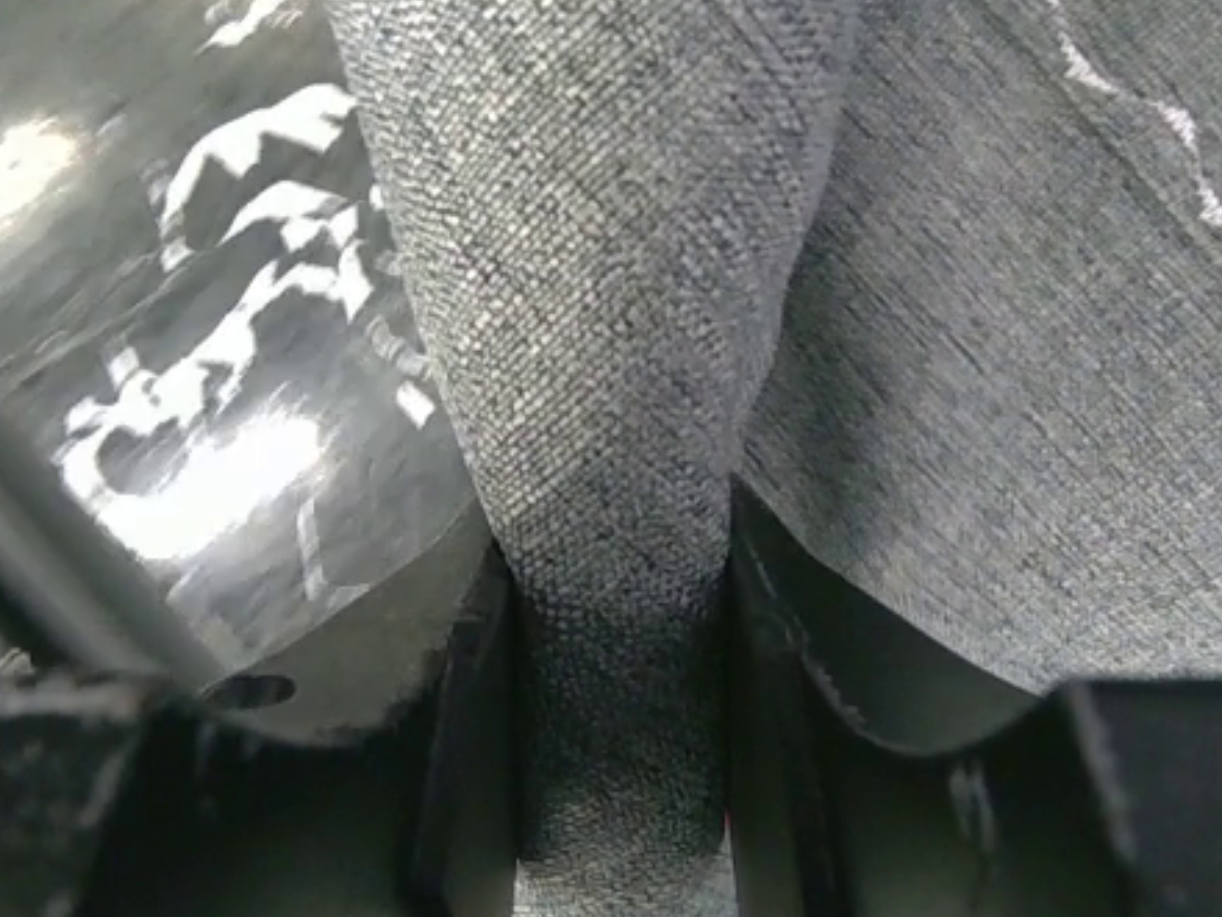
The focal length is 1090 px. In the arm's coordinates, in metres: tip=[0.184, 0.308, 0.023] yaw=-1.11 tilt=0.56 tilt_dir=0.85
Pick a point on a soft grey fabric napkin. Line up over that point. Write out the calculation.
Soft grey fabric napkin: at (1070, 309)
Going straight down, the gripper lands at: (643, 451)
Gap right in the image ≈ 0.056 m
Gap up in the image ≈ 0.026 m
Image right, in the arm's axes = (cos(yaw), sin(yaw)) = (cos(-1.11), sin(-1.11)) = (0.445, -0.896)
Image up, in the arm's axes = (-sin(yaw), cos(yaw)) = (0.896, 0.445)
Move = gap right × image right + gap up × image up = 0.056 × (0.445, -0.896) + 0.026 × (0.896, 0.445) = (0.048, -0.039) m
Goal = tip + move = (0.184, 0.308) + (0.048, -0.039) = (0.232, 0.269) m
Length of the move = √(0.048² + (-0.039)²) = 0.062 m
Already lined up (within 0.02 m)? 0.062 ≥ 0.02, so no
